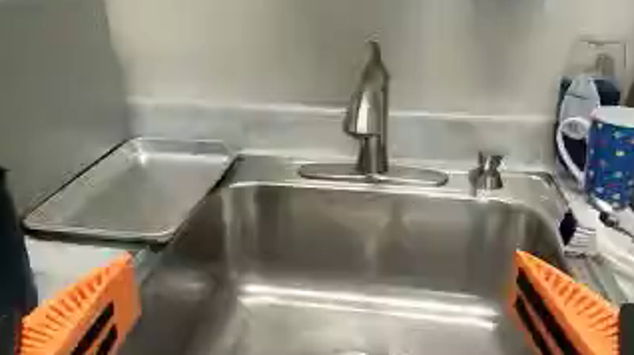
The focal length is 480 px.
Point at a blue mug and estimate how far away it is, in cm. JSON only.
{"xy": [627, 162], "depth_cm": 69.4}
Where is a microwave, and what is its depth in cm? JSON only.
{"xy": [30, 88], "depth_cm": 67.4}
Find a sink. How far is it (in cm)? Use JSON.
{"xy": [260, 330], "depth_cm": 79.7}
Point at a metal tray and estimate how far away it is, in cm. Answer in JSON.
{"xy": [136, 194], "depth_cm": 79.9}
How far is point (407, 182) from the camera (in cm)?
82.7
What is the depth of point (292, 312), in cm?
83.2
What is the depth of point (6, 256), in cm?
49.9
